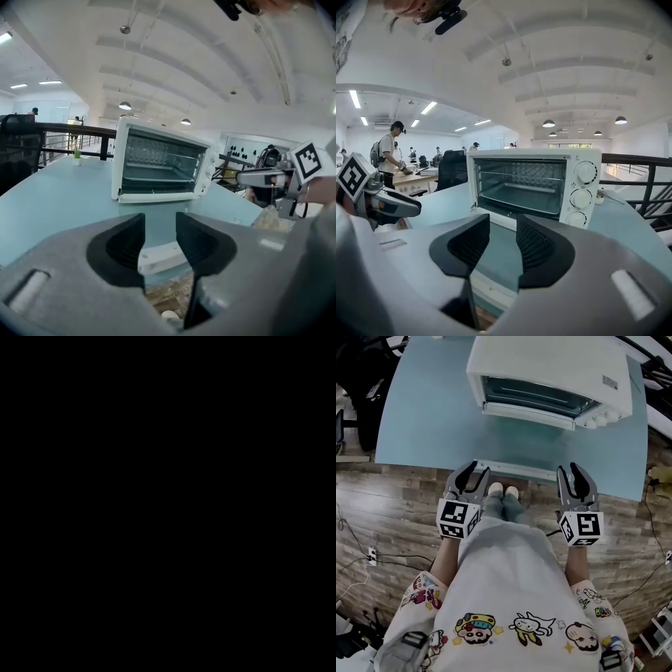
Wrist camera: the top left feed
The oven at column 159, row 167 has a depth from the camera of 57.0 cm.
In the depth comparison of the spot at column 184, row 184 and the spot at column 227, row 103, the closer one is the spot at column 184, row 184.
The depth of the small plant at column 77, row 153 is 46.2 cm.
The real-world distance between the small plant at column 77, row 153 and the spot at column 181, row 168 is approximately 63.1 cm.
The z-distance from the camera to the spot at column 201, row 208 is 38.1 cm.
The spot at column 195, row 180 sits 44.0 cm from the camera.
